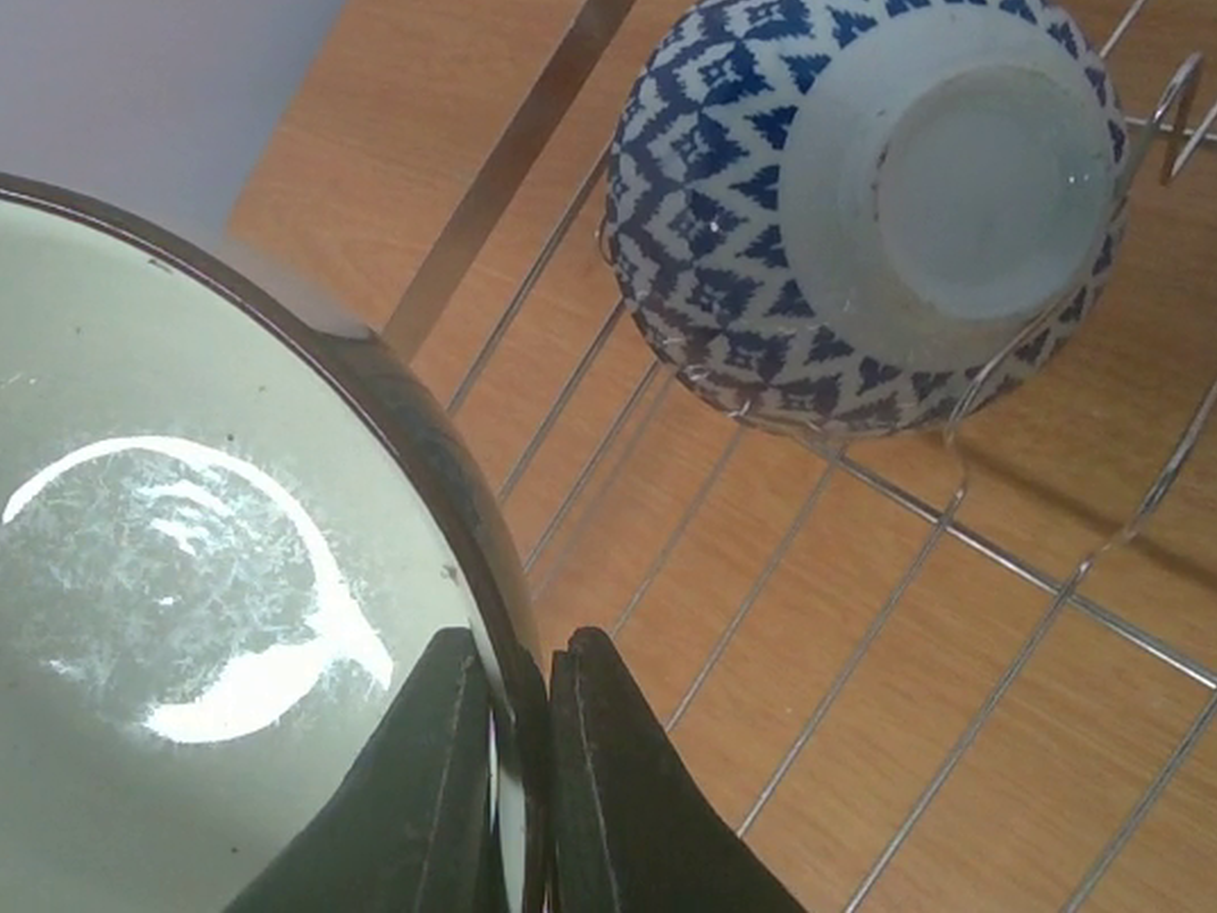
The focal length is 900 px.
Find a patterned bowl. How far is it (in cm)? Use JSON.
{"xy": [863, 185], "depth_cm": 15.9}
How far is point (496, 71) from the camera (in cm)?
44.5
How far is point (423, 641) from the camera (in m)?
0.11
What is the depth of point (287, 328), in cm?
7.7
